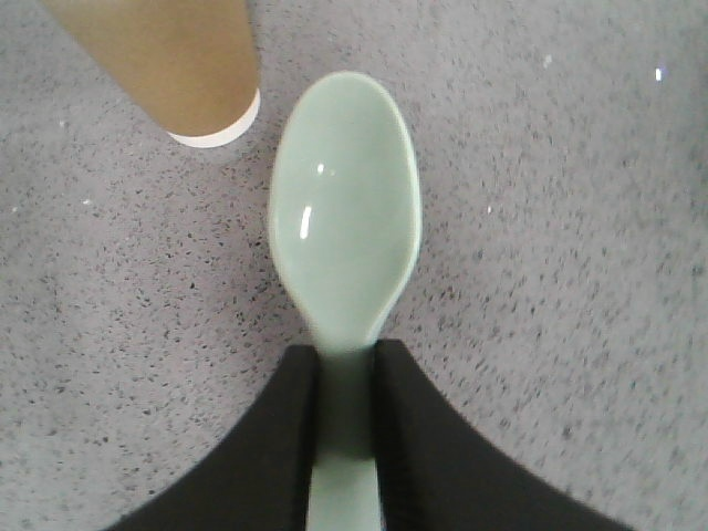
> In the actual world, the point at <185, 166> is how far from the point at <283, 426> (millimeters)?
roughly 238 millimeters
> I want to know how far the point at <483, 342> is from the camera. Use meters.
roughly 0.255 meters
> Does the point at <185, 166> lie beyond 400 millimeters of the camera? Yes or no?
no
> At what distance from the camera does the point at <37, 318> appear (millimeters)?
roughly 277 millimeters
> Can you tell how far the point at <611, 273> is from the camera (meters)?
roughly 0.261 meters
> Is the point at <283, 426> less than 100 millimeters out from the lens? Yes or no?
yes
